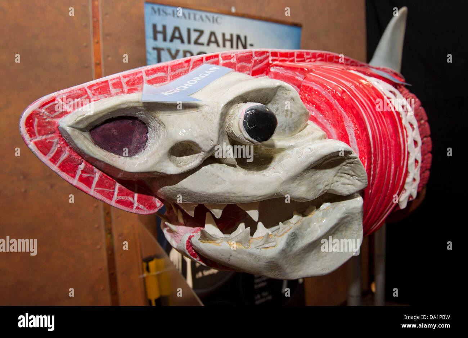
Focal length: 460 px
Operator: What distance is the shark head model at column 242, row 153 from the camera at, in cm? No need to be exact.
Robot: Approximately 81 centimetres.
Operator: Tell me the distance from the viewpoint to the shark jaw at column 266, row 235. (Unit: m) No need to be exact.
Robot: I'd say 0.84 metres.
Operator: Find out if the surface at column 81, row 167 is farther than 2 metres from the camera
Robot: No.
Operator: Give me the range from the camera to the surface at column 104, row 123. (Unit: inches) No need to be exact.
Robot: It's roughly 30 inches from the lens.
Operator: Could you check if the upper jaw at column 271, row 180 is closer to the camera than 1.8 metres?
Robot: Yes.
